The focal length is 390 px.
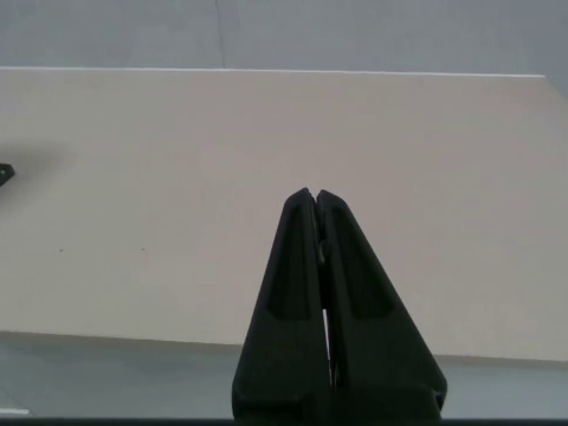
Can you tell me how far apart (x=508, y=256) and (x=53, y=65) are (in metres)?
0.854

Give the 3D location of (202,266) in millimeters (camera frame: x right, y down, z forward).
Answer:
(-80, 53, 381)

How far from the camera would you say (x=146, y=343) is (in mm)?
325

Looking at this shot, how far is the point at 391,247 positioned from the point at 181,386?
26.4cm

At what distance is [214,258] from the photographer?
388 millimetres

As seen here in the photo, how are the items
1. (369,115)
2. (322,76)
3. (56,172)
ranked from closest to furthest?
(56,172) < (369,115) < (322,76)

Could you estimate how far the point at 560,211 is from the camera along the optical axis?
43.5cm

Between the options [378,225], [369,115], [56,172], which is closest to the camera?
[378,225]

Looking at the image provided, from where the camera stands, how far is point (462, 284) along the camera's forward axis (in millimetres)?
362

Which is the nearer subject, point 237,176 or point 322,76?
point 237,176

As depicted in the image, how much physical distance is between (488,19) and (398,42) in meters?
0.159

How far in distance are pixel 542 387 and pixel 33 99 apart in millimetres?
808

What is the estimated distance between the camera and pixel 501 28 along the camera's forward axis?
2.248 feet

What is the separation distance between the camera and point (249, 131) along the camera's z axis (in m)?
0.564

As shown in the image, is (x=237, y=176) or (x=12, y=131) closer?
(x=237, y=176)

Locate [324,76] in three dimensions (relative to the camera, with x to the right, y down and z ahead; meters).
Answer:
(0.075, -0.252, 0.703)

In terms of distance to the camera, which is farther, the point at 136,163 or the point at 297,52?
the point at 297,52

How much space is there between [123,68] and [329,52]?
15.95 inches

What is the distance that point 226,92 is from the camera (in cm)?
65.8

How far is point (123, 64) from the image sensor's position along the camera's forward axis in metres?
0.756

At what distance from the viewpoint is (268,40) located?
71.8 centimetres

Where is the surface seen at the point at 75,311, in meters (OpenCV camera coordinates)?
(-0.188, 0.089, 0.345)

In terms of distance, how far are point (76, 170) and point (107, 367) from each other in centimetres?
26.0
